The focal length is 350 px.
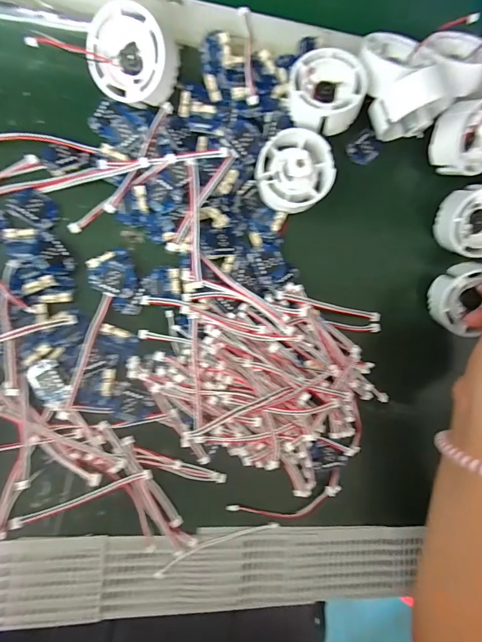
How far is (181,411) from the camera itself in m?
0.250

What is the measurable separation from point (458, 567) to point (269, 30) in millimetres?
428

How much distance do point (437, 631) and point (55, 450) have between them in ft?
0.962

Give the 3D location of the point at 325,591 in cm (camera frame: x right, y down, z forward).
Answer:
(6.3, 20.2, 26.3)

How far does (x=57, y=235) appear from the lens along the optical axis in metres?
0.243

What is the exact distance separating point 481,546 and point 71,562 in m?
0.274

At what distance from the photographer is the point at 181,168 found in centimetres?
25.4

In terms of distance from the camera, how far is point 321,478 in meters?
0.267

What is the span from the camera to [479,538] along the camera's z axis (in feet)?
0.786

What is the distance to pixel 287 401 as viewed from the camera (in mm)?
256

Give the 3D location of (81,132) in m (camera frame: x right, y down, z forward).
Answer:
(-0.122, -0.145, 0.271)

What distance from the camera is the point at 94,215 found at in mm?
250

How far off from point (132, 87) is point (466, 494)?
35.9 centimetres

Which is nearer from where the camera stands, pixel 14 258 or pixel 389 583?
pixel 14 258

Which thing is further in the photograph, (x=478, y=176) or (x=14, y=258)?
(x=478, y=176)

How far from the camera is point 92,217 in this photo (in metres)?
0.250

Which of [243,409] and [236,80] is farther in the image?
[236,80]

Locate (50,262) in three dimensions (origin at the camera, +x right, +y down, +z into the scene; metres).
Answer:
(-0.127, -0.039, 0.237)

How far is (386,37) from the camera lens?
0.899 feet

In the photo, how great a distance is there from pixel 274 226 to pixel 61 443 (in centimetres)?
21.3

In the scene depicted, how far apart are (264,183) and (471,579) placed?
0.311 meters
